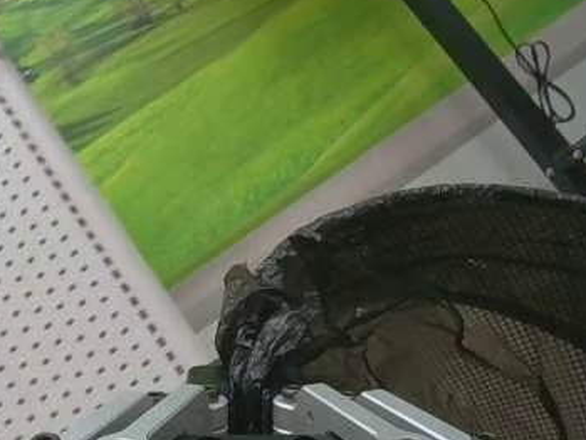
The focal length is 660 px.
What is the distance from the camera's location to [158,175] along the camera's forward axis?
1101mm

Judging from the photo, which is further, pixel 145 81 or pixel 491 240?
pixel 145 81

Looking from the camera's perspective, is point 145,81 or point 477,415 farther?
point 145,81

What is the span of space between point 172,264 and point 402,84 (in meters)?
0.509

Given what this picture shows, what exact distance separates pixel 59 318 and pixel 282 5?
0.832 meters

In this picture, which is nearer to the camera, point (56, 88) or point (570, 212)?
point (570, 212)

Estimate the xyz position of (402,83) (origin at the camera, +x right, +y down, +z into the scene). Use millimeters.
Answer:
(187, -239, 1189)

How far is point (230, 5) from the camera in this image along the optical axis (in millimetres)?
1184

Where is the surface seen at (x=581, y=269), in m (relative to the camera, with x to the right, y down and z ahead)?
(0.122, 0.021, 0.297)

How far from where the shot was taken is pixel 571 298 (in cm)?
30.1

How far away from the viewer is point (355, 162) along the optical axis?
1.147 m

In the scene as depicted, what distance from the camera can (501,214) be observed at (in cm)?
29.0

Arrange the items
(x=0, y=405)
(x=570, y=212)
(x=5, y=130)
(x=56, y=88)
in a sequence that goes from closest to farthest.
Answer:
1. (x=570, y=212)
2. (x=0, y=405)
3. (x=5, y=130)
4. (x=56, y=88)

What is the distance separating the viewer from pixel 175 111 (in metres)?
1.129

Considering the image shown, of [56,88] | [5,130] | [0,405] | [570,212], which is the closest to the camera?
[570,212]

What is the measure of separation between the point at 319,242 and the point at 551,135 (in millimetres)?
875

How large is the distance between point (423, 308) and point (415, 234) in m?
0.034

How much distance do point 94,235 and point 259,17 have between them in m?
0.742

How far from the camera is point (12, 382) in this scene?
0.512 metres

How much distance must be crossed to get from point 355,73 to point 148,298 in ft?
2.441

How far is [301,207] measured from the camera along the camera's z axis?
1.119m

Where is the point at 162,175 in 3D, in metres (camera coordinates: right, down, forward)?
(-0.222, -0.075, 1.102)

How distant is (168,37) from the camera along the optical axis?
1157 mm
